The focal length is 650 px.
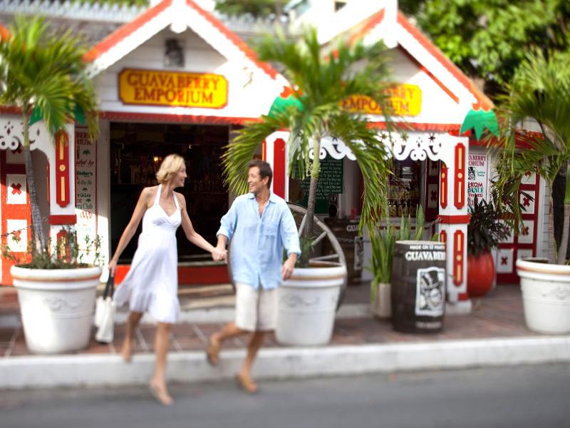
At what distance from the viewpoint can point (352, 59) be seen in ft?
20.3

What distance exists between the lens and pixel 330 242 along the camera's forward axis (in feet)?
26.7

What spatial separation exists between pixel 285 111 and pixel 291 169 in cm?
90

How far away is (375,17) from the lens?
7.75 m

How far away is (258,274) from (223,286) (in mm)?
3581

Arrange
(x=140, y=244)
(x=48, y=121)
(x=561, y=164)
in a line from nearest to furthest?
(x=140, y=244)
(x=48, y=121)
(x=561, y=164)

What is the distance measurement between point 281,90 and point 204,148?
2.87 m

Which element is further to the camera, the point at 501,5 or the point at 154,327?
the point at 501,5

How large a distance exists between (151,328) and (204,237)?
3594 millimetres

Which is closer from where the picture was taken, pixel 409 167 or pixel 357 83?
pixel 357 83

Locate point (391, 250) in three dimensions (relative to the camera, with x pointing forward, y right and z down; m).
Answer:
(7.36, 1.20, 0.40)

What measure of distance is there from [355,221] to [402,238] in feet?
7.01

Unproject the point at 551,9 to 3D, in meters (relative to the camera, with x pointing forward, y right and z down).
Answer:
(10.41, 4.24, -3.25)

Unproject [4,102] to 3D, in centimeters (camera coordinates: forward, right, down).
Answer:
(633, -272, -108)

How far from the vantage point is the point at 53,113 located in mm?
6227

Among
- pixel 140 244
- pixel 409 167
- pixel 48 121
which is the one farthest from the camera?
pixel 409 167

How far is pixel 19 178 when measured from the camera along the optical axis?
9062 millimetres

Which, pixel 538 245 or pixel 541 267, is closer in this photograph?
pixel 541 267

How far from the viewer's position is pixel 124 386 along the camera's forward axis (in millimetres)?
5402

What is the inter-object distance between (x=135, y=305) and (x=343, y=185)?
564 cm

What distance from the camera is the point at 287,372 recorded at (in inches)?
227

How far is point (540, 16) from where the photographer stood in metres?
10.5

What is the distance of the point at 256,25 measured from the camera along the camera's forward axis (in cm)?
1286
